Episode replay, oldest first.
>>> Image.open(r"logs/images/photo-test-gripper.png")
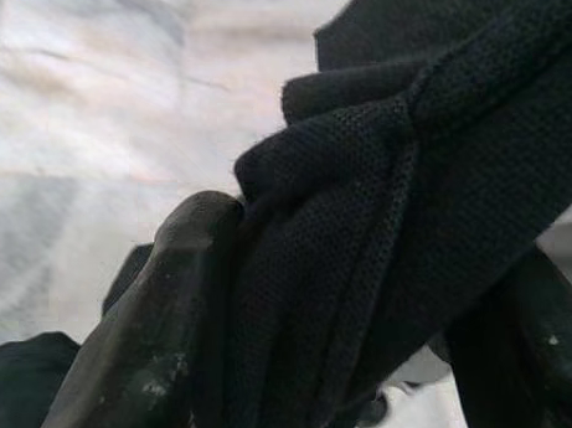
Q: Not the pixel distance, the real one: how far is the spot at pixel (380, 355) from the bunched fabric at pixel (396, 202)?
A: approximately 0.024 meters
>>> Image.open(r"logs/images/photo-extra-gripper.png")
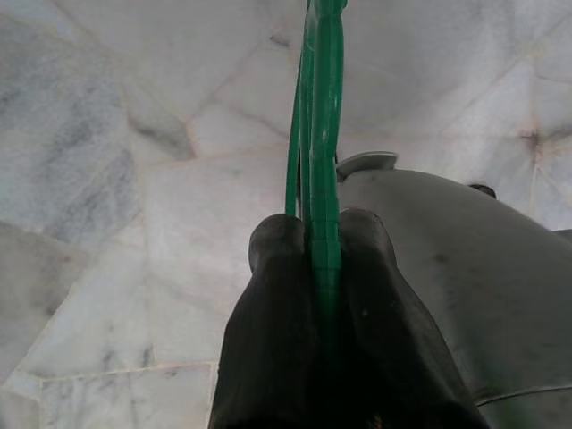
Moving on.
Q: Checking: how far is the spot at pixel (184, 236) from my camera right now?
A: approximately 0.629 meters
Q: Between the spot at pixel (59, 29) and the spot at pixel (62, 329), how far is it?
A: approximately 0.517 meters
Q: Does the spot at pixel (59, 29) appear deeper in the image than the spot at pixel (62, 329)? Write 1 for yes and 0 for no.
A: 0
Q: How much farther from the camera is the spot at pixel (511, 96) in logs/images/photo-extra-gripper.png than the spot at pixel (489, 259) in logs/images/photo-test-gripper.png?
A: 0.500 meters
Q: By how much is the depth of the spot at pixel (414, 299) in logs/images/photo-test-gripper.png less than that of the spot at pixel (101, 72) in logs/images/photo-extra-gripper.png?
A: 0.496 meters
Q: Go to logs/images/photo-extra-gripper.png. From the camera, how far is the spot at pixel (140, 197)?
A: approximately 0.613 meters
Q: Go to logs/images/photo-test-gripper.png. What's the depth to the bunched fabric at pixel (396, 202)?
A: approximately 0.063 meters
